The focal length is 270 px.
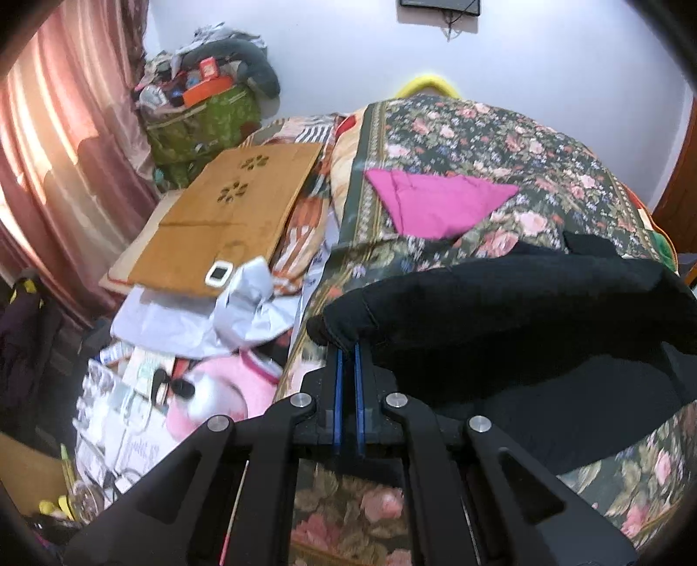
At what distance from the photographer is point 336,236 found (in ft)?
1.484

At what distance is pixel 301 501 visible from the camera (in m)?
0.164

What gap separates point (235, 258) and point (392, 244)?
0.257 meters

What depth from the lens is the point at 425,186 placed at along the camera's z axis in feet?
1.504

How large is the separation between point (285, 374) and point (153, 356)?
13.79 inches

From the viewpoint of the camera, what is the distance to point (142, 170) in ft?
3.410

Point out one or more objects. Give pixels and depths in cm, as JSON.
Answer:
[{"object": "folded pink cloth", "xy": [435, 202], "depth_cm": 43.4}, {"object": "floral bedspread", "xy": [500, 139], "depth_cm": 55.5}, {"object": "wooden lap tray", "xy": [230, 213], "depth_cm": 49.5}]

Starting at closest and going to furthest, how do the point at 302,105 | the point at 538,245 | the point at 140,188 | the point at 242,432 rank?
the point at 242,432
the point at 538,245
the point at 140,188
the point at 302,105

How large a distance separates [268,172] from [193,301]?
340 mm

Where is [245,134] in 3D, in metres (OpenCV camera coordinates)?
(-0.434, -0.603, 0.930)

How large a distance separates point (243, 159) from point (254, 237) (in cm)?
34.3

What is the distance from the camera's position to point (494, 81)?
984 mm

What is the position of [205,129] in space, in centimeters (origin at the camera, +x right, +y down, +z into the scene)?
(-72.3, -75.6, 104.1)

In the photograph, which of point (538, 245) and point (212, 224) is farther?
point (212, 224)

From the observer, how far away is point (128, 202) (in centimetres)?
97.9

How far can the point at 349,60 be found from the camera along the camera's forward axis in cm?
106.9

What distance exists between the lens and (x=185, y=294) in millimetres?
398

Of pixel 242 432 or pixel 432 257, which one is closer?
pixel 242 432
